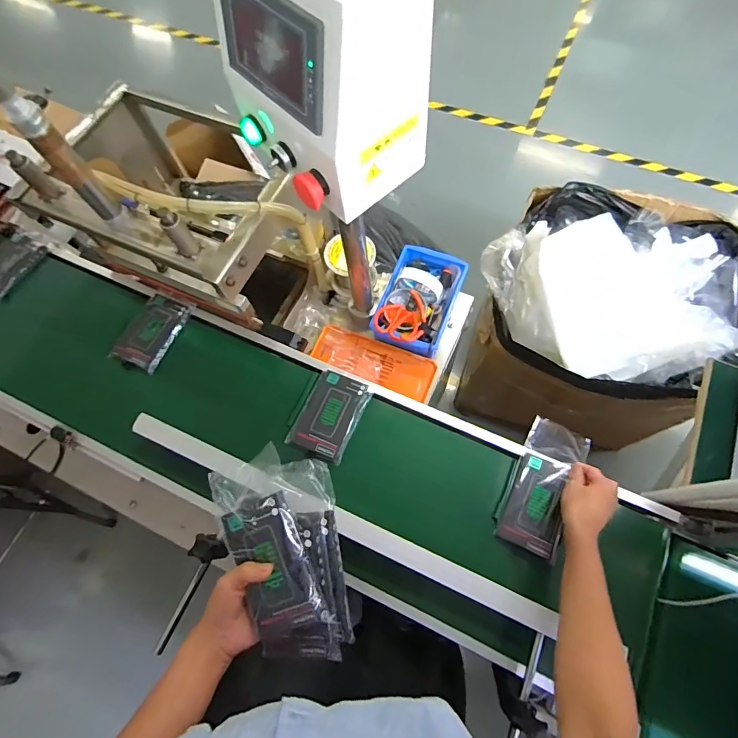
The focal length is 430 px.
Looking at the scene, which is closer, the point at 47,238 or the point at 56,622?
the point at 47,238

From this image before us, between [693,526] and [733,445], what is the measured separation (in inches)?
7.15

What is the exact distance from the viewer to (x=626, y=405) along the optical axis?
104.0 cm

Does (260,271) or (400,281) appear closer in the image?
(400,281)

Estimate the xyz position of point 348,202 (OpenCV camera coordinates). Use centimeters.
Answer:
(-2.1, -17.3, 44.6)

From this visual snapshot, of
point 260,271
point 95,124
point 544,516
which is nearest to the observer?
point 544,516

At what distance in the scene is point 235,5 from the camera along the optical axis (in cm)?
37.0

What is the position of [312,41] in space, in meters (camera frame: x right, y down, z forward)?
(-0.042, -0.247, 0.324)

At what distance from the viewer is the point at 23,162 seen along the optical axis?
0.61m

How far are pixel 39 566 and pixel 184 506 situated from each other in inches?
36.92

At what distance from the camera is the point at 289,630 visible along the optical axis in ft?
1.52

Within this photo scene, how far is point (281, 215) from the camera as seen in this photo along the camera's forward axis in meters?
0.65

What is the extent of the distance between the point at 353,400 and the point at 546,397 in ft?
2.02

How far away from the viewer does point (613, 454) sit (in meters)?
1.16

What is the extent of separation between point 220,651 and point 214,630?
2.3cm

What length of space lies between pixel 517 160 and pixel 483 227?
1.062 ft

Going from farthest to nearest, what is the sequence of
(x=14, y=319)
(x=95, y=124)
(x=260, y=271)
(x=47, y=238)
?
(x=14, y=319) → (x=260, y=271) → (x=47, y=238) → (x=95, y=124)

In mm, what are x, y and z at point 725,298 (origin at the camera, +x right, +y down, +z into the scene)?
(843, -166, 988)

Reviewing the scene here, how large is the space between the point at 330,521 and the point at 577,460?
1.258ft

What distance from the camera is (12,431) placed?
2.667ft

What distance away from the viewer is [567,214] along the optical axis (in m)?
1.12

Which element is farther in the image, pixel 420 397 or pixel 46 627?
pixel 46 627

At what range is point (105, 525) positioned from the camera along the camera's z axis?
1.37m
